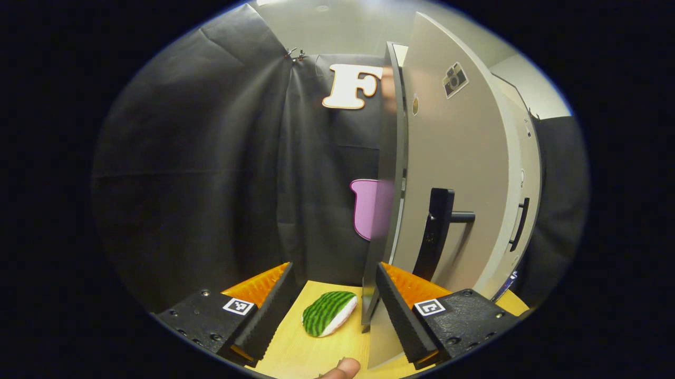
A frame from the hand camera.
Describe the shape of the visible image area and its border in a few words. Rounded fisheye view with black borders
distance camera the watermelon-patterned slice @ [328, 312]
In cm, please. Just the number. 40.1
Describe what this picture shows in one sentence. A fisheye view shows two open black-and-orange gripper jaws over a light yellow surface with a green striped and white object, a fingertip at the bottom, a grey panel with a black handle on the right, and a black curtain with a white letter F behind.
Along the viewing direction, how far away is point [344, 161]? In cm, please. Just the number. 66.6
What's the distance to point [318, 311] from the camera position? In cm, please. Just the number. 41.3
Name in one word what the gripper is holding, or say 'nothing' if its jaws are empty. Nothing
